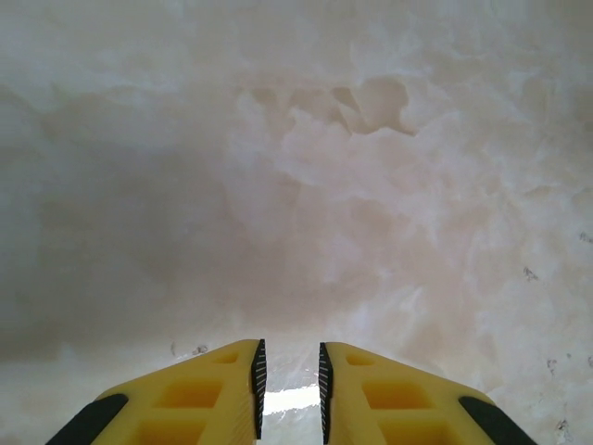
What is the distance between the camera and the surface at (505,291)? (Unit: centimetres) 19.4 centimetres
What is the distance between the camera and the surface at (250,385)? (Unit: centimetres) 7.8 centimetres
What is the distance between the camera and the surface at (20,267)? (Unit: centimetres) 11.8 centimetres
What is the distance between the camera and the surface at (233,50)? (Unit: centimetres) 14.3 centimetres
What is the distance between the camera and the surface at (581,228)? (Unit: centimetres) 21.7 centimetres
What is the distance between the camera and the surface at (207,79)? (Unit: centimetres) 14.0 centimetres
